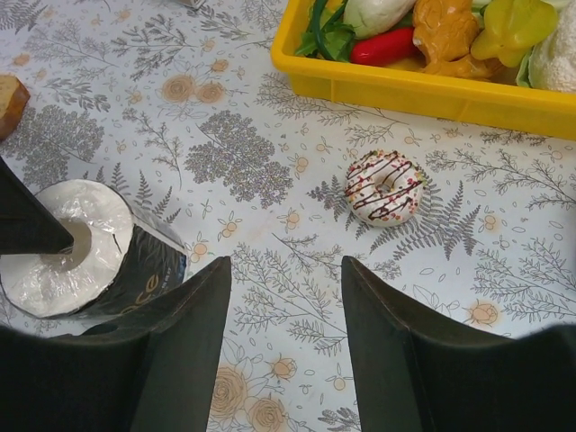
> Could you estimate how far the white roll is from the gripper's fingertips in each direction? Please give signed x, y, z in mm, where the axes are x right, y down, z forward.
(-108, 7, 89)
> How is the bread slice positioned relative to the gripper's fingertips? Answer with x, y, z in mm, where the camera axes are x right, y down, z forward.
(-319, -164, 260)
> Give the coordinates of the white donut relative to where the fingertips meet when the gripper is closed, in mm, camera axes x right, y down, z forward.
(78, -30, 150)
